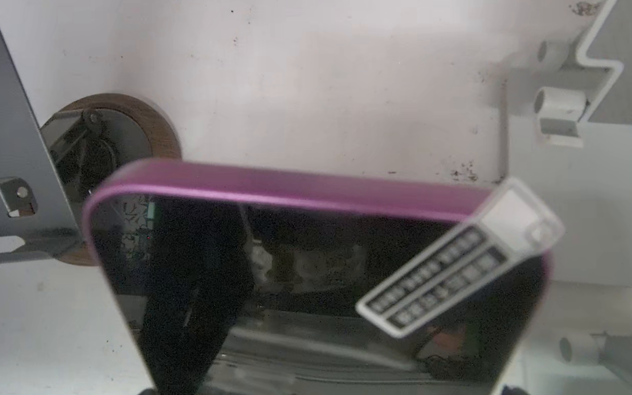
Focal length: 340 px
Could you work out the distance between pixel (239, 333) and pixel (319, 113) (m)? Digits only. 0.151
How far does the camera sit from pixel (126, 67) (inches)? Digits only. 8.7
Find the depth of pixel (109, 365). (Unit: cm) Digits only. 18.1
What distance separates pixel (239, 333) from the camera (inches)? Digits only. 2.5
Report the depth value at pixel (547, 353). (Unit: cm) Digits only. 15.5
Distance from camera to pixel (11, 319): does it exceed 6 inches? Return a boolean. true
